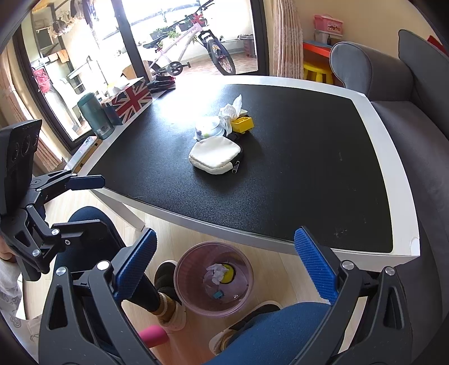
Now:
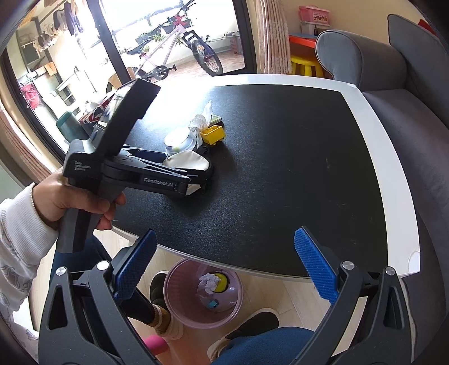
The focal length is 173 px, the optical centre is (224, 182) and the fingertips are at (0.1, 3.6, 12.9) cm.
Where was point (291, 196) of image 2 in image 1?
[309, 181]
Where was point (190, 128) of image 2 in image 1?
[221, 117]
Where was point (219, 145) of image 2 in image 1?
[247, 135]
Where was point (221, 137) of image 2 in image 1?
[250, 127]
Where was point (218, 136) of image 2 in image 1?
[247, 126]
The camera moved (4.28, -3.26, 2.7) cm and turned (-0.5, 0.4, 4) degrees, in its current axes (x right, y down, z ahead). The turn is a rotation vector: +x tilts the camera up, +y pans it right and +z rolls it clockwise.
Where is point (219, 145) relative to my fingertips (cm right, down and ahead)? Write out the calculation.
Same point in image 1: (247, 135)
Lens distortion: small
Without the rotation = (247, 135) rotated by (0.5, -0.4, -4) degrees = (242, 132)
Shift in x = 242 − 219 = 23 px
Pixels from centre = 242 − 224 = 18 px
Depth = (focal length × move right − pixels from centre × move ahead) ÷ shift = (173 × 4.28 − 18 × 2.7) ÷ 23 = (740.44 − 48.6) ÷ 23 = 691.84 ÷ 23 = 30.1 cm
Right of the camera = (x − centre x) × depth ÷ focal length = (219 − 224) × 30.1 ÷ 173 = -0.9 cm
Down from the camera = (y − centre y) × depth ÷ focal length = (145 − 182) × 30.1 ÷ 173 = -6.4 cm
From the fingertips = (right, down, depth) − fingertips = (-0.9, -6.4, 30.1) − (0.1, 3.6, 12.9) = (-1.0, -10.0, 17.2) cm
Between the fingers? no
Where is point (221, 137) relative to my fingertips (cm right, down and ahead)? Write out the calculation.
Same point in image 1: (250, 127)
Lens distortion: small
Without the rotation = (250, 127) rotated by (0.5, -0.4, -4) degrees = (245, 124)
Shift in x = 245 − 221 = 24 px
Pixels from centre = 245 − 224 = 21 px
Depth = (focal length × move right − pixels from centre × move ahead) ÷ shift = (173 × 4.28 − 21 × 2.7) ÷ 24 = (740.44 − 56.7) ÷ 24 = 683.74 ÷ 24 = 28.5 cm
Right of the camera ≈ -0.4 cm
Down from the camera ≈ -7.6 cm
From the fingertips = (right, down, depth) − fingertips = (-0.4, -7.6, 28.5) − (0.1, 3.6, 12.9) = (-0.5, -11.2, 15.6) cm
Between the fingers? no
